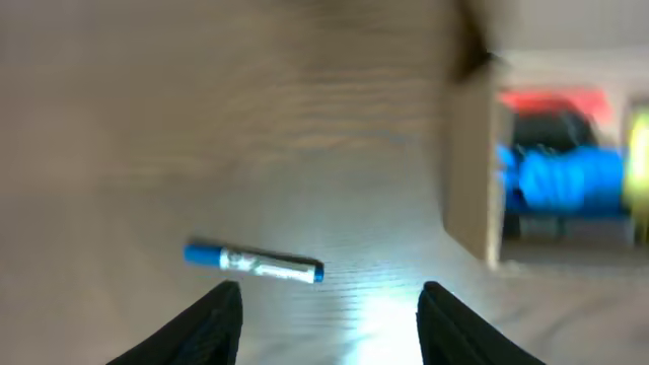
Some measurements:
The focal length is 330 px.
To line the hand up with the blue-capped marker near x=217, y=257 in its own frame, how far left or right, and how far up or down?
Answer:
Left: 10.6 centimeters; down: 13.4 centimeters
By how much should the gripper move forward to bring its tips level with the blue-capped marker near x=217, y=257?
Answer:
18.5 centimeters
